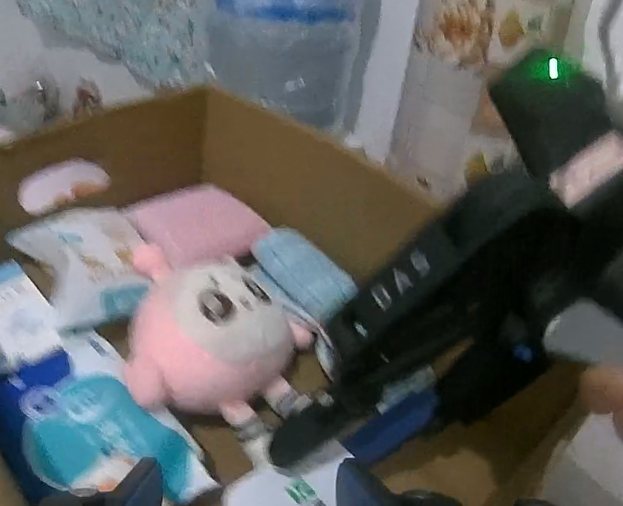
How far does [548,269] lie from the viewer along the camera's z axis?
0.532ft

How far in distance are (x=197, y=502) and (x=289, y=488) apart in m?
0.052

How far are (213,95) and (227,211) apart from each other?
0.360ft

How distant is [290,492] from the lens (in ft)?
0.689

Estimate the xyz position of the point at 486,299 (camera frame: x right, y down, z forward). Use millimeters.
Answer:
(57, 14, 162)

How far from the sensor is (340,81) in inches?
34.61

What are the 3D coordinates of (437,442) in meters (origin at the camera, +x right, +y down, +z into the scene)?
(0.084, 0.118, 0.314)

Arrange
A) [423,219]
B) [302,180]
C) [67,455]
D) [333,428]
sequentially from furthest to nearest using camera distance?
[302,180]
[423,219]
[67,455]
[333,428]

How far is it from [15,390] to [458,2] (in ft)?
2.109

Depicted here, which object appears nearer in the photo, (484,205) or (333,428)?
(484,205)

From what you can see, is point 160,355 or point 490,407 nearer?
point 490,407

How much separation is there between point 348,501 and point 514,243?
0.087 metres

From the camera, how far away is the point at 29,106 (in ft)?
5.441

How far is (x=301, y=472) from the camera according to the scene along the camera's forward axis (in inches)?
8.63

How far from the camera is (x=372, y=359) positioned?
6.36 inches

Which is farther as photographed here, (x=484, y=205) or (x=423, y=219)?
(x=423, y=219)

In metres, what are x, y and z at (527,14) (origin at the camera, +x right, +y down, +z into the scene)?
(0.271, -0.305, 0.564)

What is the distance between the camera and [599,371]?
157 millimetres

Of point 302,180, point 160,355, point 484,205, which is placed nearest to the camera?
point 484,205

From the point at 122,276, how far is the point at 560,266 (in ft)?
0.923

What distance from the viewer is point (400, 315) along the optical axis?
15.1 centimetres

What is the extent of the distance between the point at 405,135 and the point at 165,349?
589mm

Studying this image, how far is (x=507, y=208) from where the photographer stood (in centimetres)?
14.3
